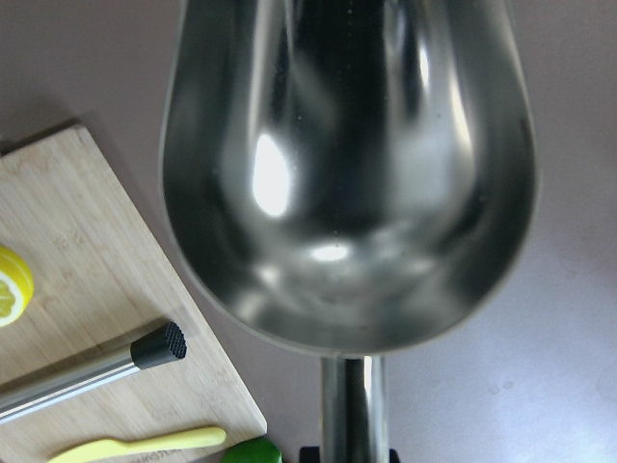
Query: Estimate how far from the lens the spot at (228, 141) is. (Unit: centimeters) Reply in plain English.
Result: Close to 13.6 centimetres.
Query: The spot at (98, 436) — depth, in centimeters? Reply in plain English.
Result: 41.5 centimetres or so.
Query: Which sits further from the lens, the spot at (360, 446) or the spot at (306, 134)? Reply in plain English.
Result: My answer is the spot at (306, 134).
